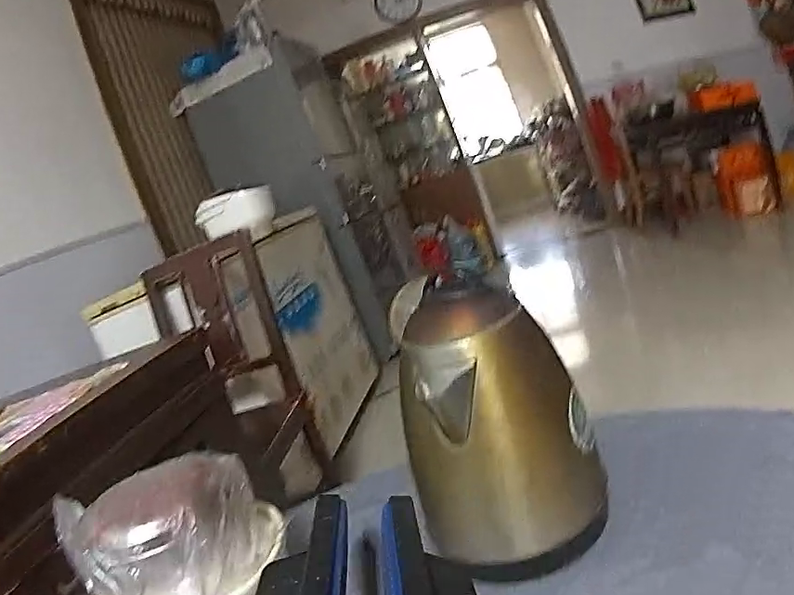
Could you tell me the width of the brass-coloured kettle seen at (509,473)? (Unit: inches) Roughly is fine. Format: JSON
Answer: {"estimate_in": 5}
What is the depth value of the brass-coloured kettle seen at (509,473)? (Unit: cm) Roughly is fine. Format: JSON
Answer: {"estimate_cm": 36}
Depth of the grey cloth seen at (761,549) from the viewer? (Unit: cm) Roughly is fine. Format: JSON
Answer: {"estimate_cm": 30}
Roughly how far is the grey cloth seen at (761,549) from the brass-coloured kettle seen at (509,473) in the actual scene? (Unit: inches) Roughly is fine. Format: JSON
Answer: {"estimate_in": 8}
